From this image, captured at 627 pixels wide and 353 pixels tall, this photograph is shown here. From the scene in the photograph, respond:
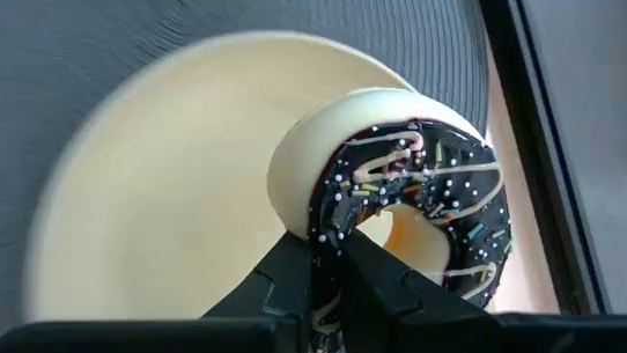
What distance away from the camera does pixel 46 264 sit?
0.119 meters

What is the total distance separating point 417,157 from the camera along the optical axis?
10.2 centimetres

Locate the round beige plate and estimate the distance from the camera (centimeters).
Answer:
(155,192), 14.9 centimeters

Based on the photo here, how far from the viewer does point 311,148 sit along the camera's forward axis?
9.7 cm

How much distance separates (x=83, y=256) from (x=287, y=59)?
0.113m

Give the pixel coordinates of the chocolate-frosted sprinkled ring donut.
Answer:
(410,222)

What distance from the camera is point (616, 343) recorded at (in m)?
0.036

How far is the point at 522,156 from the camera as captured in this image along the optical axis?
0.825ft

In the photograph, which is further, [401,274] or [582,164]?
[582,164]

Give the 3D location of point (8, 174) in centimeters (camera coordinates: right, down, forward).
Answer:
(-11.5, -0.1, 13.4)

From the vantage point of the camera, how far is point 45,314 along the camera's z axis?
11.8cm

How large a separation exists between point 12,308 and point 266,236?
98mm

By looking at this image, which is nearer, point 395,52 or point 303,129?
point 303,129

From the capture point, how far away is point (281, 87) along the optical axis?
17.1 cm

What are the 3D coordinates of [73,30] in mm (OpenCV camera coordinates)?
(-99, -60, 149)

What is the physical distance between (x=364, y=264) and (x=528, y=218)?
21.1 cm

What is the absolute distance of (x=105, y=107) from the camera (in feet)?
0.421

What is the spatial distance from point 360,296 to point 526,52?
0.753 feet

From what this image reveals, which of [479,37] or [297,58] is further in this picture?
[479,37]
